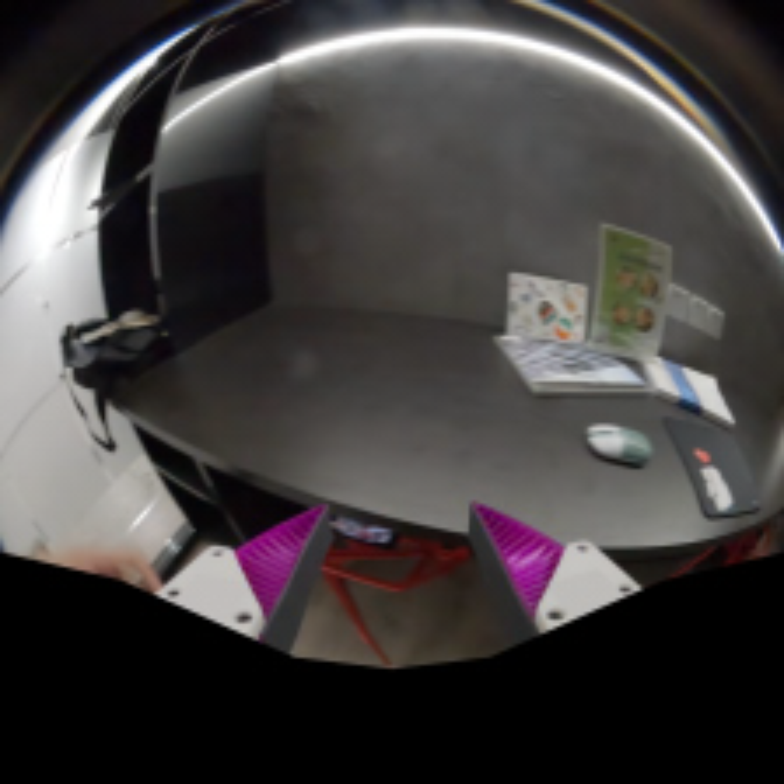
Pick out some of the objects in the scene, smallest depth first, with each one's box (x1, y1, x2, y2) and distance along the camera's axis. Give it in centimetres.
- computer mouse: [588, 424, 654, 466], 32.0 cm
- red metal chair: [322, 536, 472, 668], 46.1 cm
- green sign: [592, 228, 672, 357], 52.2 cm
- white and blue book: [497, 336, 651, 396], 52.8 cm
- white patterned card: [508, 273, 588, 343], 64.6 cm

